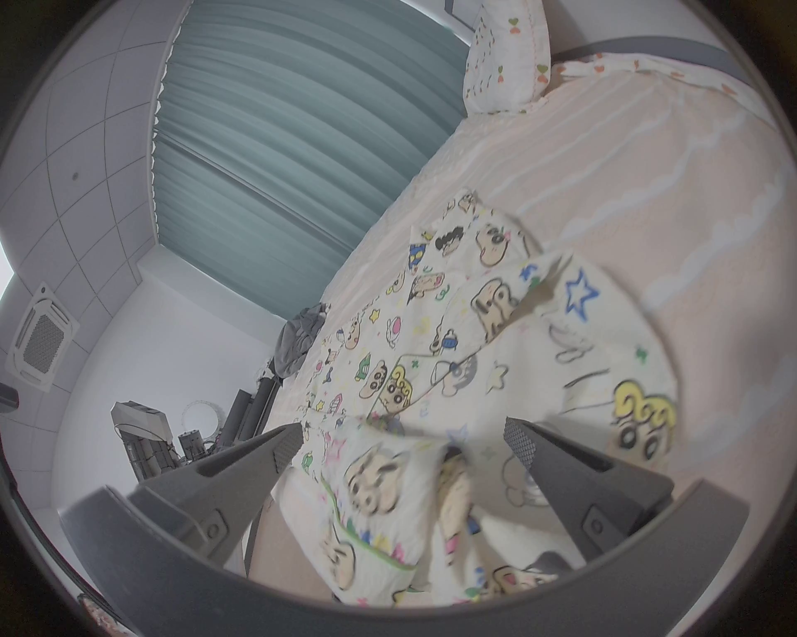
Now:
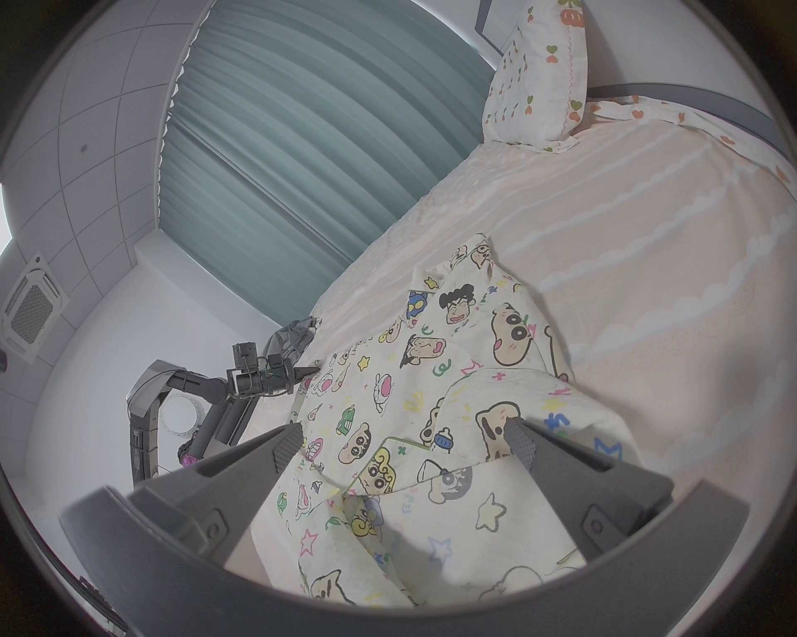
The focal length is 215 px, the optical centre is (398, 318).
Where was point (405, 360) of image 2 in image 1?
[411, 296]
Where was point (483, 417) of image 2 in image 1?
[476, 299]
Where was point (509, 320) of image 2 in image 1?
[489, 232]
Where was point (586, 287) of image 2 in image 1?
[552, 202]
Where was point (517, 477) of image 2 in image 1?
[514, 342]
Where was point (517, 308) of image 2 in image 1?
[495, 224]
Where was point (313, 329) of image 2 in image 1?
[323, 313]
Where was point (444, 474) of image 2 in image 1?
[453, 368]
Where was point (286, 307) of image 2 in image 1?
[293, 302]
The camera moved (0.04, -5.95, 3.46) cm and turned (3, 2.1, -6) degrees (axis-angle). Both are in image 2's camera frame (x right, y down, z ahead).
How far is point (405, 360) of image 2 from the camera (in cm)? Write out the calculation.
In image 1: (411, 296)
Lens distortion: small
Without the rotation = (411, 296) rotated by (-3, -2.1, 6) degrees = (405, 308)
Disparity in y = 308 − 360 = -52 px
Pixels from centre = 308 − 318 = -10 px
Depth = (focal length × move down − pixels from centre × move ahead) ÷ disparity = (215 × (-5.95) − (-10) × 3.46) ÷ (-52) = (-1279.25 − (-34.6)) ÷ (-52) = -1244.65 ÷ (-52) = 23.9 cm
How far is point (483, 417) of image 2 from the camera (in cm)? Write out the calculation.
In image 1: (476, 299)
Lens distortion: too large to triangulate
Depth ≈ 11.8 cm
